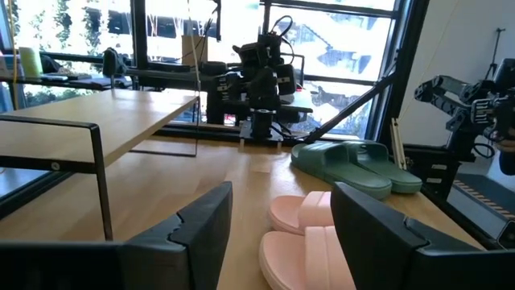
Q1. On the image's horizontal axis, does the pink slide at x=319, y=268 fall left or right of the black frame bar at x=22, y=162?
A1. right

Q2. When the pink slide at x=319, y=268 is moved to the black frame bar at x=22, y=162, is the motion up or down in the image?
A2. up

